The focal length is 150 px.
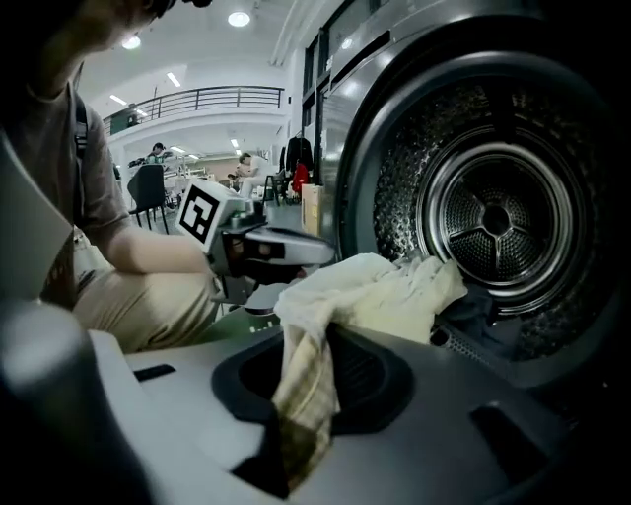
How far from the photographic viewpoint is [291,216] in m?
2.384

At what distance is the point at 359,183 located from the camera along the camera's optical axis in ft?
0.803

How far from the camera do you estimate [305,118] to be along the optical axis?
3.074 metres

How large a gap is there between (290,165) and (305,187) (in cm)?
181.2

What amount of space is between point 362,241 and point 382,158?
158mm

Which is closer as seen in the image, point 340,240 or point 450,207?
point 340,240

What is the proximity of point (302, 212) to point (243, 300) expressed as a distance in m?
1.390

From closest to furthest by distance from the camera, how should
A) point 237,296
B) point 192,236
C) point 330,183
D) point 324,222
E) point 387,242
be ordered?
1. point 192,236
2. point 237,296
3. point 330,183
4. point 324,222
5. point 387,242

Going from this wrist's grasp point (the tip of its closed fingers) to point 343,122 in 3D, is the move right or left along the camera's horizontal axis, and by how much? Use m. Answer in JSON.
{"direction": "right", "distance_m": 0.059}

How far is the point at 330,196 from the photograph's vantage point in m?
0.314

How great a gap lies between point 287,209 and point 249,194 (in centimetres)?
81.7

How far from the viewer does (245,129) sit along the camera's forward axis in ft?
12.143

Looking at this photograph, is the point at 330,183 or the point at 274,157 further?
the point at 274,157

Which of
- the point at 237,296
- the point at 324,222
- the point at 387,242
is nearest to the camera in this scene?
the point at 237,296

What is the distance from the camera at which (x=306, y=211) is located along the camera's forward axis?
138.0cm

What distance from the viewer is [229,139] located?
395.8 cm

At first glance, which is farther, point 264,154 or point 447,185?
point 264,154

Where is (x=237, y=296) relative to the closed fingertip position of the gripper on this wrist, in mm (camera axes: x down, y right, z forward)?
(16, -105, 90)

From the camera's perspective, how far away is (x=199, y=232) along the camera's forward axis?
144 millimetres

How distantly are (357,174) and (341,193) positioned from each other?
0.190 feet

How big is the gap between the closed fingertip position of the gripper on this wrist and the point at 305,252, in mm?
77

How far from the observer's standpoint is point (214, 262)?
15.6 centimetres

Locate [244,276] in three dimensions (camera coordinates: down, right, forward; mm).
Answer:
(35, -90, 179)

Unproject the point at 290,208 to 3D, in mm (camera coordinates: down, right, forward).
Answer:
(-772, -458, 2758)

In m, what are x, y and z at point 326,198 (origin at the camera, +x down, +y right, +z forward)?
(-0.117, 0.029, 0.335)

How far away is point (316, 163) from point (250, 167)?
130.9cm
